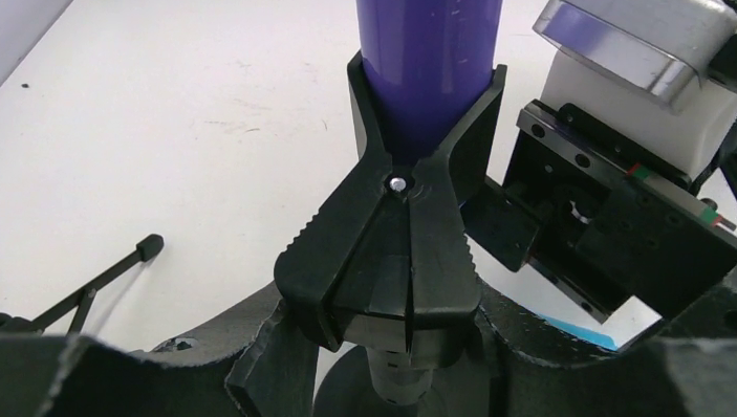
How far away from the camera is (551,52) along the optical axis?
475mm

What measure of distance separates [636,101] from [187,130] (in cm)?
38.8

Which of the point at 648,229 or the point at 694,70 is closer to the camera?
the point at 694,70

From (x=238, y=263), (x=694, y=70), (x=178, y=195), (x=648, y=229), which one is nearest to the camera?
(x=694, y=70)

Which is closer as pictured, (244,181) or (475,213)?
(475,213)

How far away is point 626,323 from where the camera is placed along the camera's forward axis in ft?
0.989

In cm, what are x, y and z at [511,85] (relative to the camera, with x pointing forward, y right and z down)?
(44.7, 14.3, -12.3)

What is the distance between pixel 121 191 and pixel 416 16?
364mm

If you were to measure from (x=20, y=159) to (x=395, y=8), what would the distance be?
45.1 centimetres

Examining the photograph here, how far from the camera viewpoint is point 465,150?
125mm

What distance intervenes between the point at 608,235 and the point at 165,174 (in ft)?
1.171

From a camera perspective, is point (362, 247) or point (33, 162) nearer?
point (362, 247)

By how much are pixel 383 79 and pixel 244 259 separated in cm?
25.8

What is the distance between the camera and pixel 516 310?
92mm

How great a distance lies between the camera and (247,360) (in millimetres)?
65

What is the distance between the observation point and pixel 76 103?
1.516 feet

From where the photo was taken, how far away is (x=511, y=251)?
217 millimetres

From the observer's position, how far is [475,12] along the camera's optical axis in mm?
103

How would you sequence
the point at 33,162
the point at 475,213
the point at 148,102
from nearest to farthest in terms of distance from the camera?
the point at 475,213 < the point at 33,162 < the point at 148,102

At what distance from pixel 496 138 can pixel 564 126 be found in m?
0.245

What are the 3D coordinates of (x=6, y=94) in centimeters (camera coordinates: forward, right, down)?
(47.5, -37.0, -11.7)

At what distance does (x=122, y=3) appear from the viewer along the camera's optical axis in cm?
57.1

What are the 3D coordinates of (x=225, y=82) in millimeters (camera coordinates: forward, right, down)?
(470, -146, -130)
